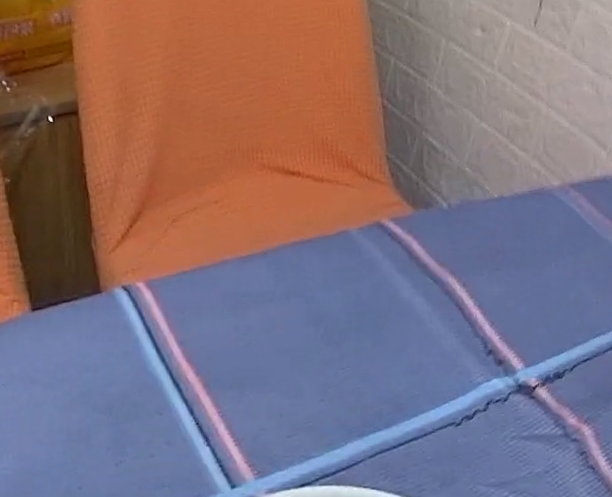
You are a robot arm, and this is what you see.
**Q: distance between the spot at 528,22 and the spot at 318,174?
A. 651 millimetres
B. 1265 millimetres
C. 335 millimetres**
C.

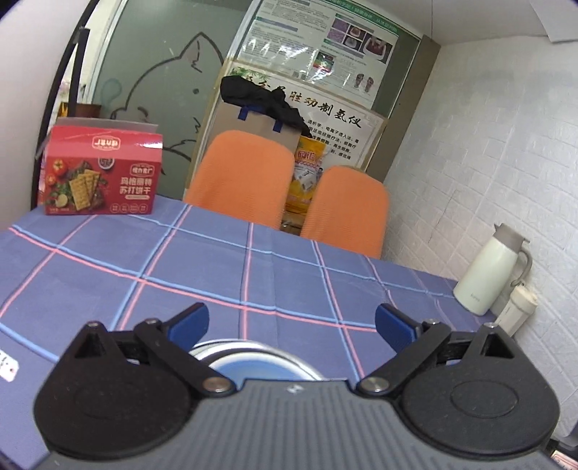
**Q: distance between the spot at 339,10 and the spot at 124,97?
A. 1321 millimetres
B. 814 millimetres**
A.

